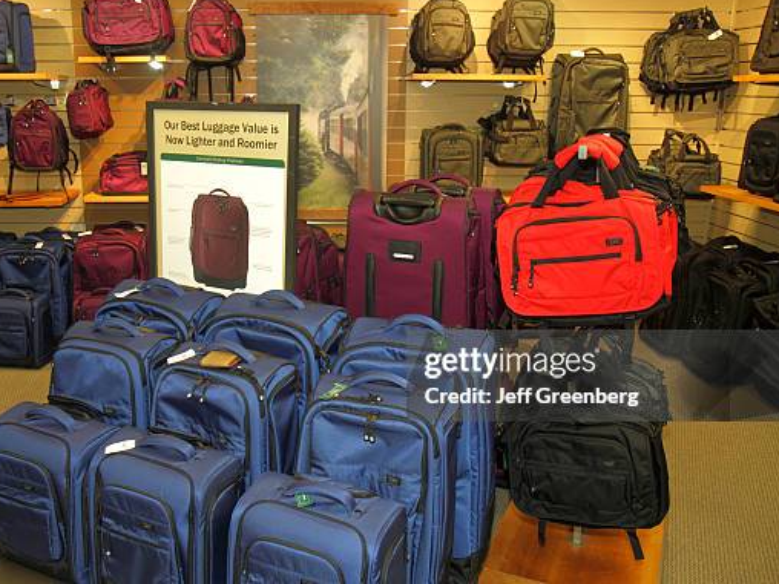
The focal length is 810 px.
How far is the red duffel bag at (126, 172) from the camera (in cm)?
544.5
